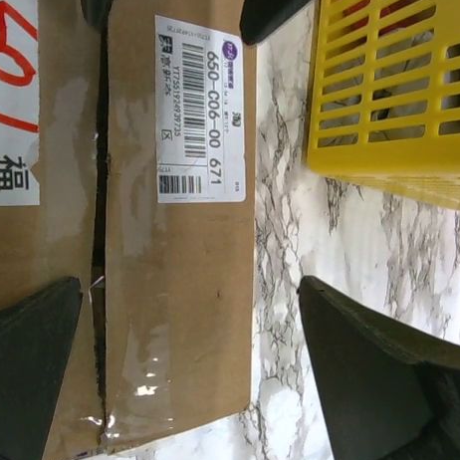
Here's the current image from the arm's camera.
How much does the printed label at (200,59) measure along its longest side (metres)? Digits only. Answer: 0.073
